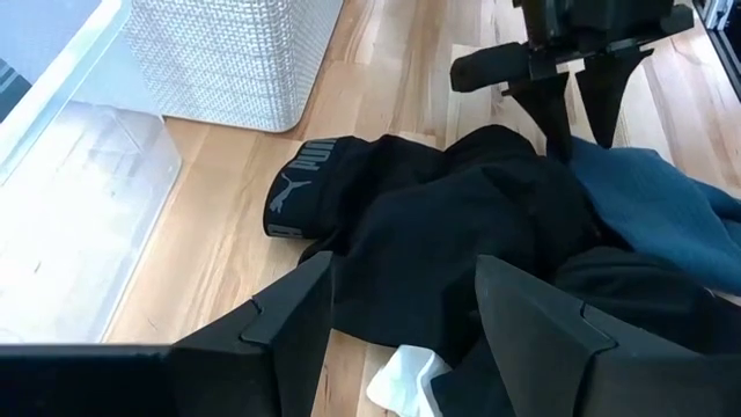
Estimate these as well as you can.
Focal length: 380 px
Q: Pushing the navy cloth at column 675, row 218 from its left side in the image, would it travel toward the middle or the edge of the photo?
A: The edge
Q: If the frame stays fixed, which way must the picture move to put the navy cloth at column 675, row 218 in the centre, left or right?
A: Left
